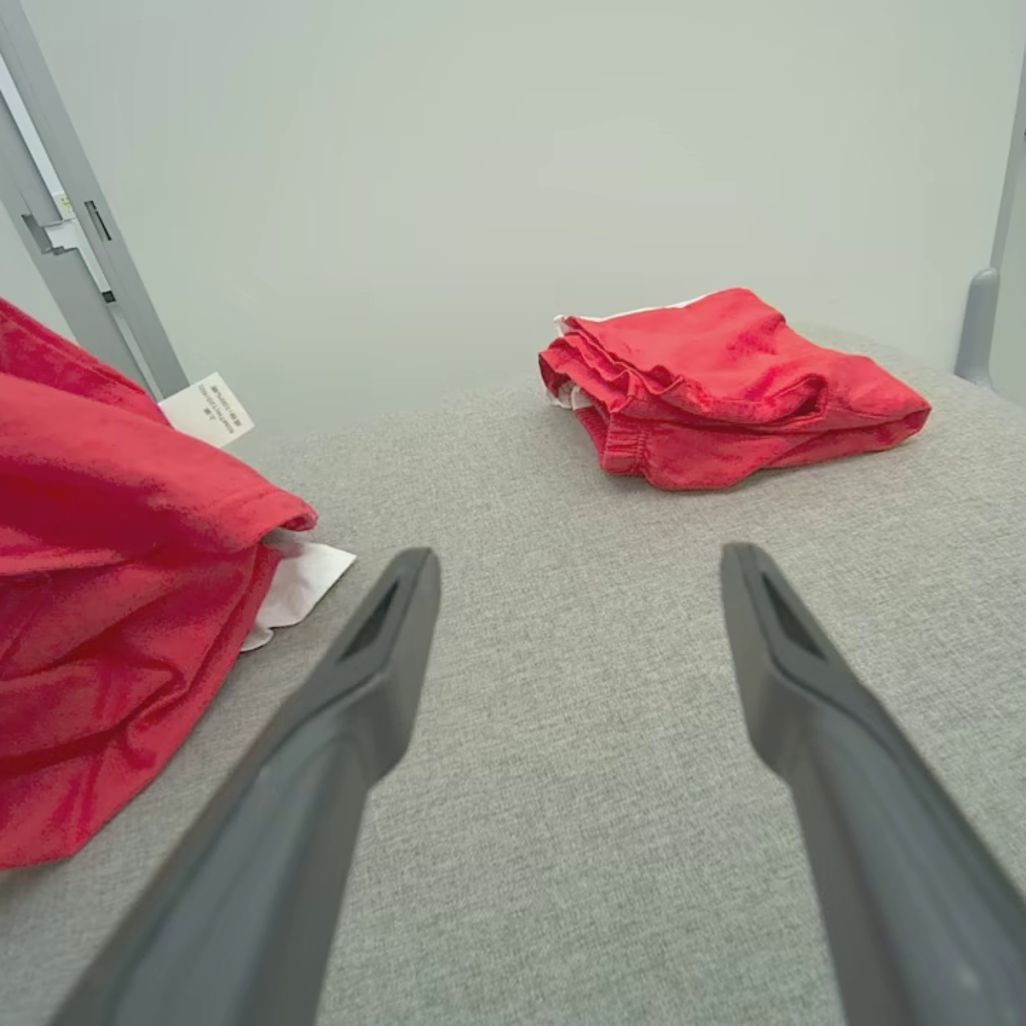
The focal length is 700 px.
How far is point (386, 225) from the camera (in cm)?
68.7
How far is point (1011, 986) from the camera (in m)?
0.051
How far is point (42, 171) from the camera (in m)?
0.599
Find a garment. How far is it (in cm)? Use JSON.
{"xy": [708, 396], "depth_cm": 29.8}
